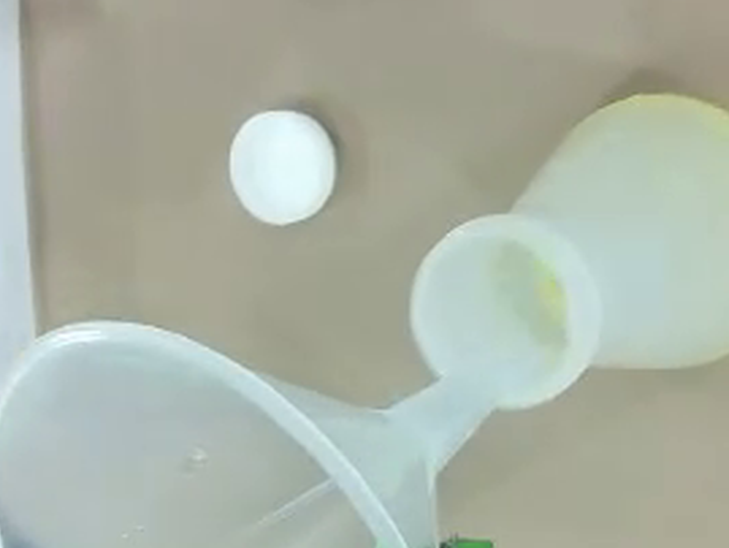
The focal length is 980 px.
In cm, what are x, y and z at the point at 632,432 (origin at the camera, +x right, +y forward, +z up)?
(11.3, 39.7, -6.6)

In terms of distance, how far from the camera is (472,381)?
0.786 ft

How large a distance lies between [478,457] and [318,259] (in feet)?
0.393

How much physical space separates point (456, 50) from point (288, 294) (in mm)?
149

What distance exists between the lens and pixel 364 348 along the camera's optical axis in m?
0.462

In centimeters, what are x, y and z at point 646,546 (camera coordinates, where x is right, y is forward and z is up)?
(12.3, 40.3, -11.8)

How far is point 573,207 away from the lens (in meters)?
0.259

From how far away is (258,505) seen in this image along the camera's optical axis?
0.169 m

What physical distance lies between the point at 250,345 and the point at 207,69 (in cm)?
14.2

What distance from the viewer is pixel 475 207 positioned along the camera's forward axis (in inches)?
16.42

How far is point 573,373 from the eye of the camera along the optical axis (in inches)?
9.00

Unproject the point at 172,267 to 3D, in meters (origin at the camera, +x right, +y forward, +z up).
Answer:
(-0.104, 0.520, 0.004)

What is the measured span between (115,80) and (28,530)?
0.385 m

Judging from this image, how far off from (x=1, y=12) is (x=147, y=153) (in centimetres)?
13.5

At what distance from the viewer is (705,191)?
295 mm

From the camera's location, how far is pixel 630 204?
0.872ft

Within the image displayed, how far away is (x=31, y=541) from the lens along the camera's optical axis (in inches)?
6.78

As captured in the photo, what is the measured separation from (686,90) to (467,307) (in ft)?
0.567
